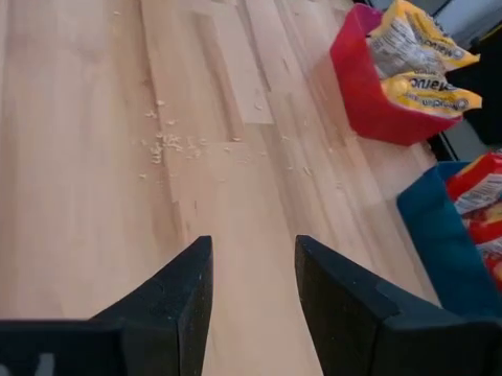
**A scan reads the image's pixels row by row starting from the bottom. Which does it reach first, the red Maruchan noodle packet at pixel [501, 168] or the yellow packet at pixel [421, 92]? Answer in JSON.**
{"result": "the red Maruchan noodle packet"}

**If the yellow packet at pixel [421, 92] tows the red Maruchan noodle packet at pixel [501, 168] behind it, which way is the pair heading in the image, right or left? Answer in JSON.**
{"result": "left"}

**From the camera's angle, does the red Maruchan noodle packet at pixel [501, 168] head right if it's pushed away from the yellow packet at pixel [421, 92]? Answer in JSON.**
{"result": "yes"}

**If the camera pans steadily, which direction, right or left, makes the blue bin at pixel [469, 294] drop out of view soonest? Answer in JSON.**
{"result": "left"}

